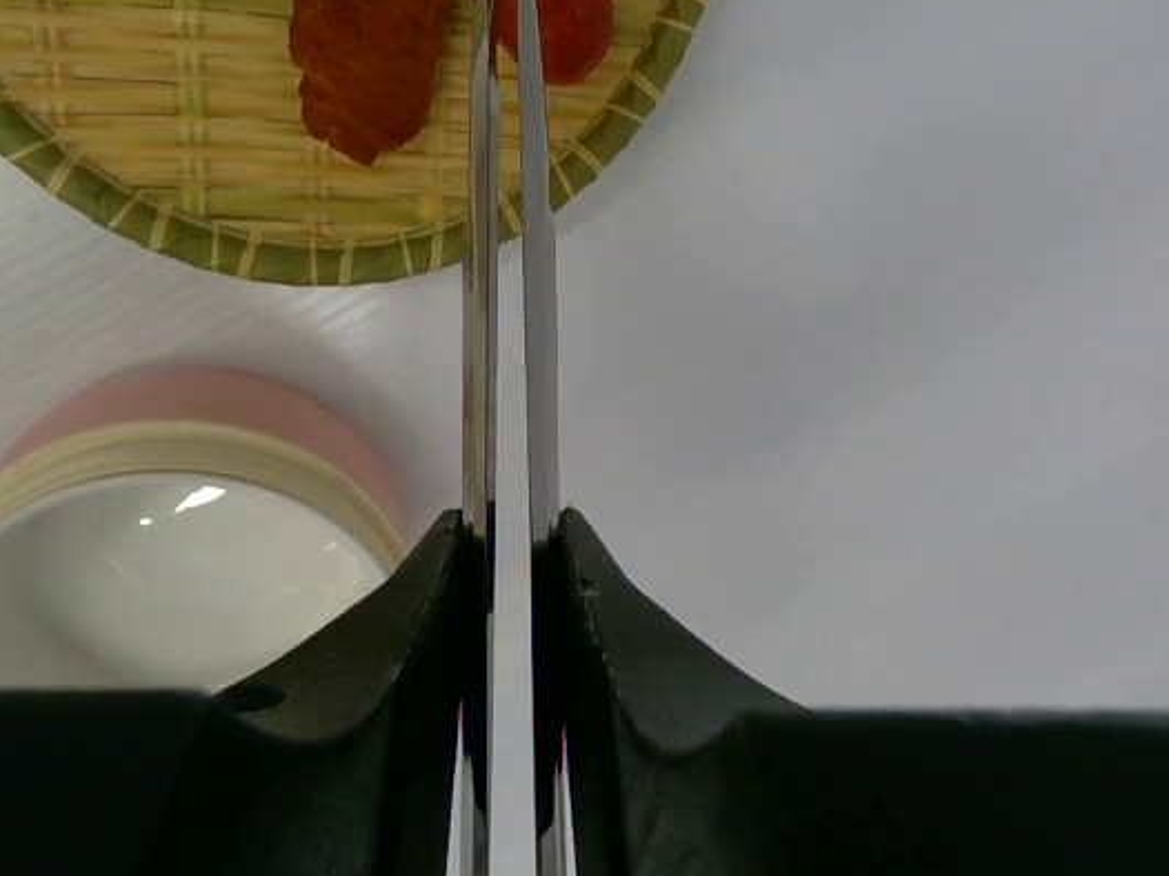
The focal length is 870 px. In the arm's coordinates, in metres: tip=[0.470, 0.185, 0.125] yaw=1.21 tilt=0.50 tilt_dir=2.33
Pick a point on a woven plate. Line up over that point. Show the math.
Woven plate: at (94, 12)
Going straight down, the gripper lands at: (424, 328)
Error right in the picture: about -0.070 m
Error up in the picture: about 0.080 m
Picture right, in the arm's axes = (cos(yaw), sin(yaw)) = (cos(1.21), sin(1.21)) = (0.353, 0.936)
Picture up, in the arm's axes = (-sin(yaw), cos(yaw)) = (-0.936, 0.353)
Move = error right * picture right + error up * picture up = -0.070 * (0.353, 0.936) + 0.080 * (-0.936, 0.353) = (-0.100, -0.037) m
New position = tip + move = (0.470, 0.185) + (-0.100, -0.037) = (0.370, 0.148) m
Distance to move = sqrt((-0.100)^2 + (-0.037)^2) = 0.107 m
Already lined up (within 0.02 m)? 0.107 >= 0.02, so no
